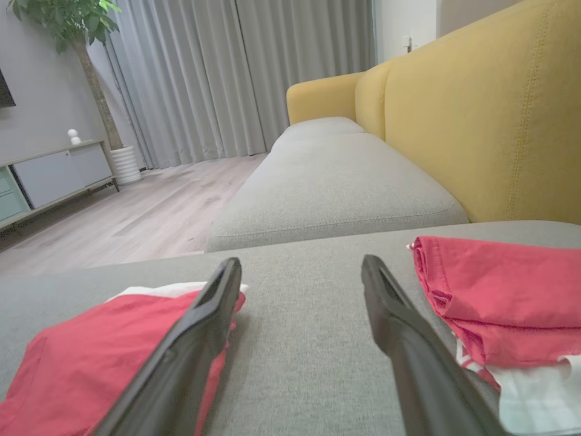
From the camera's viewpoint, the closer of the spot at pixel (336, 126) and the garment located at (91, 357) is the garment located at (91, 357).
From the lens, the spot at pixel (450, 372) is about 0.06 meters away.
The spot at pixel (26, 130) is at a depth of 2.38 meters.
